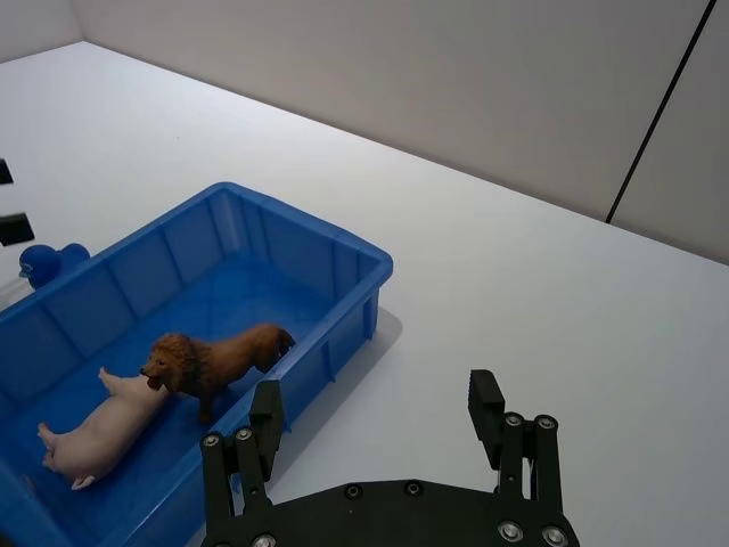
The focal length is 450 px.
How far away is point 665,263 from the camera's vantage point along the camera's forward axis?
1.331ft

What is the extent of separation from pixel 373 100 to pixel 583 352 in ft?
1.254

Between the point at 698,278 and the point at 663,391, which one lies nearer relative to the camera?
the point at 663,391

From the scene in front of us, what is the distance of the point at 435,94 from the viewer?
501mm

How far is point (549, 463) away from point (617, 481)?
18.4 centimetres

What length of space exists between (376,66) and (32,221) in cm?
41.1

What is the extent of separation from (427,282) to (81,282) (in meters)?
0.265

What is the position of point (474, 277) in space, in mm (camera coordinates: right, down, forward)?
(100, 3, 400)

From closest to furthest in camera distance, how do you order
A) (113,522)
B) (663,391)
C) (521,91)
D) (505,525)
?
(505,525), (113,522), (663,391), (521,91)

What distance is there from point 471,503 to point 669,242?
43.8 centimetres

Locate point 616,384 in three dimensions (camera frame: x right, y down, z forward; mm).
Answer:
(183, 80, 321)

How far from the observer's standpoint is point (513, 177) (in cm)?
50.1

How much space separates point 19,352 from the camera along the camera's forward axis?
0.284 m

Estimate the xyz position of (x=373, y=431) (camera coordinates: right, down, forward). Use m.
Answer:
(0.007, 0.104, 0.297)

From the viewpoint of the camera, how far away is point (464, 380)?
326 mm

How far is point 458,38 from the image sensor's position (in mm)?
450

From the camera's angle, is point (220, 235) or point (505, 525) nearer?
point (505, 525)

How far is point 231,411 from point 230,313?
0.470 ft

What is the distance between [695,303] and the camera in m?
0.372

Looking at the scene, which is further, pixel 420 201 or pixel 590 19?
pixel 420 201

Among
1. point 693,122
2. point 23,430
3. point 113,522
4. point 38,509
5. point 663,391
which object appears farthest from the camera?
point 693,122

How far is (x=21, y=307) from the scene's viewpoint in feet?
0.906

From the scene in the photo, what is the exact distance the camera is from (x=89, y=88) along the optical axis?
67.8cm
